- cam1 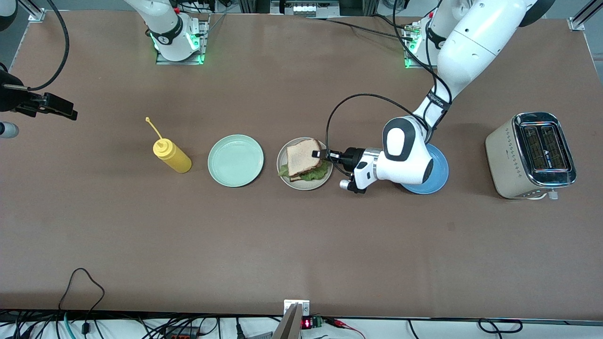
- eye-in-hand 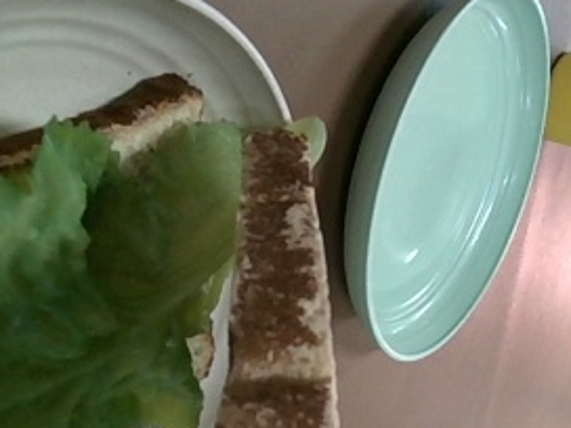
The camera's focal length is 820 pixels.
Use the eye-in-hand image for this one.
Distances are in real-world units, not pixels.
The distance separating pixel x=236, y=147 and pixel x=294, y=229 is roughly 3.1 in.
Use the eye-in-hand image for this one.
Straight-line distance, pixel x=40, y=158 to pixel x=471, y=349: 18.6 in.
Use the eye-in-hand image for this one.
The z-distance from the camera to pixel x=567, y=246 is 29.9 in.
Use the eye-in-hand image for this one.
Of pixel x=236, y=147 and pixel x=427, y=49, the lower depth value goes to pixel x=236, y=147.
